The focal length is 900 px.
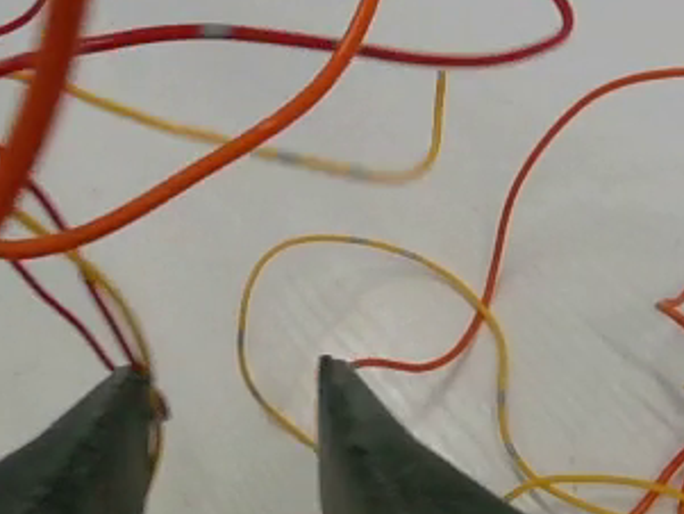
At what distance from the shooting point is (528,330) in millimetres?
215

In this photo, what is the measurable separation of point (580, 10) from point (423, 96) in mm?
52

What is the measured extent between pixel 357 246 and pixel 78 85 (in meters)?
0.124

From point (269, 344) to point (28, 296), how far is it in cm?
7.8

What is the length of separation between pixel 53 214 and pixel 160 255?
40 mm

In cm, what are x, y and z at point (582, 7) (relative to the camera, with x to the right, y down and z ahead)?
(6.9, -7.2, 26.7)

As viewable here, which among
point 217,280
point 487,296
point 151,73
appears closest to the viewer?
point 487,296

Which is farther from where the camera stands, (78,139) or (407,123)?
(78,139)

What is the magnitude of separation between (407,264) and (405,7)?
0.310 ft

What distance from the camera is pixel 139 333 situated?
239 mm

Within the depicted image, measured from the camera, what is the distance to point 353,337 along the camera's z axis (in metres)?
0.224

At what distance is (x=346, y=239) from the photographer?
0.241 m

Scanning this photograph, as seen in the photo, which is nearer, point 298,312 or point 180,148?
point 298,312

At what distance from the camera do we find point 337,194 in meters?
0.250

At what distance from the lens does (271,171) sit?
0.259 meters

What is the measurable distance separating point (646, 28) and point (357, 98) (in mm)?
82

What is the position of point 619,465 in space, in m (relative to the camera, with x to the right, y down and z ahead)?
(0.058, 0.044, 0.194)

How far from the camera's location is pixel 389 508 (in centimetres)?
8.6

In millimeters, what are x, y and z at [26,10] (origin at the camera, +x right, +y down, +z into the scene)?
(-119, -93, 329)

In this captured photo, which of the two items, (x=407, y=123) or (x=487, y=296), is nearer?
(x=487, y=296)

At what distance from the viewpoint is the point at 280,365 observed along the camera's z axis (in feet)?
0.736

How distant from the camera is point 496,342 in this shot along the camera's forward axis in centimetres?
21.5

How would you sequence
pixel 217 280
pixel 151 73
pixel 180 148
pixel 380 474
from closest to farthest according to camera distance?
pixel 380 474, pixel 217 280, pixel 180 148, pixel 151 73
